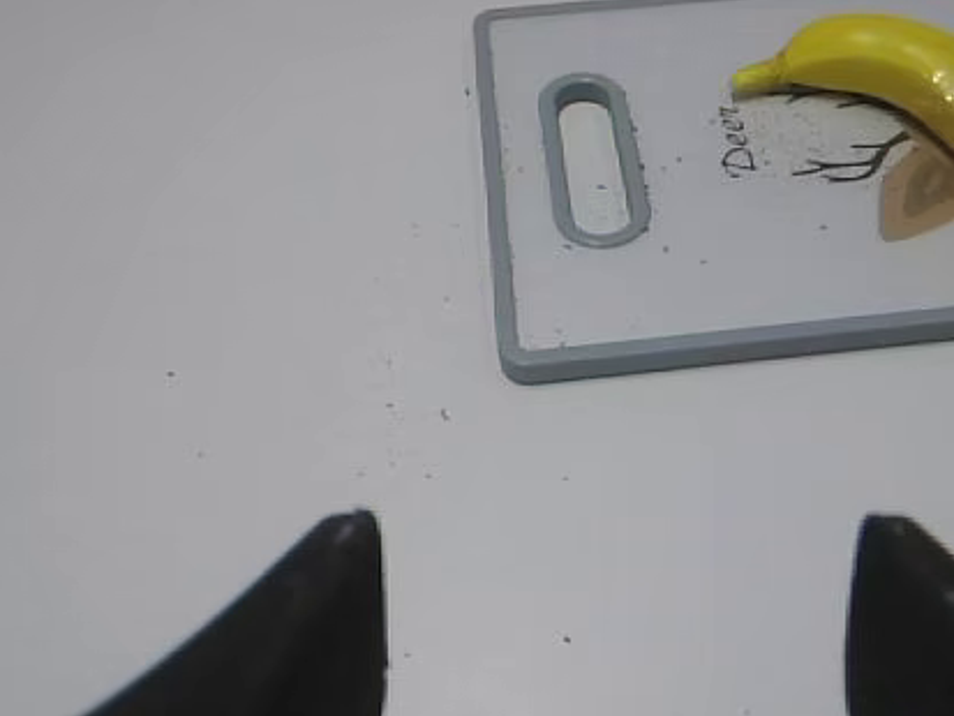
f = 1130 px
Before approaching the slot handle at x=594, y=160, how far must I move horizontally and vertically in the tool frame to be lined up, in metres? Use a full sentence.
Aligning the claw with the slot handle at x=594, y=160 in the tool frame takes 0.005 metres left and 0.045 metres down.

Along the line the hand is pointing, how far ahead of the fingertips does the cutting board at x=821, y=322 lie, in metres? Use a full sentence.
Only counting the approach direction, the cutting board at x=821, y=322 is forward of the fingertip plane by 0.302 metres.

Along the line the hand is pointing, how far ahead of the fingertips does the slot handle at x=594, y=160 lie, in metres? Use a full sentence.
Only counting the approach direction, the slot handle at x=594, y=160 is forward of the fingertip plane by 0.387 metres.

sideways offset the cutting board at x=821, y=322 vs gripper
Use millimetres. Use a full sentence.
To line the gripper up with the cutting board at x=821, y=322, it needs to move 82 millimetres right.

